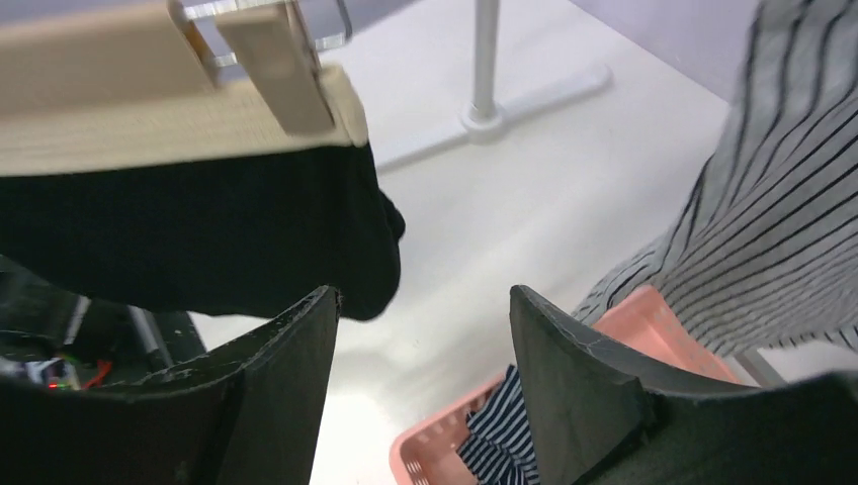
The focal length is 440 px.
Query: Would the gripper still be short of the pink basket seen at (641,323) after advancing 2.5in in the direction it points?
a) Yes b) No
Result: a
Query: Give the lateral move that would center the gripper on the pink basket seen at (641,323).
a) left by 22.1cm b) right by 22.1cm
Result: b
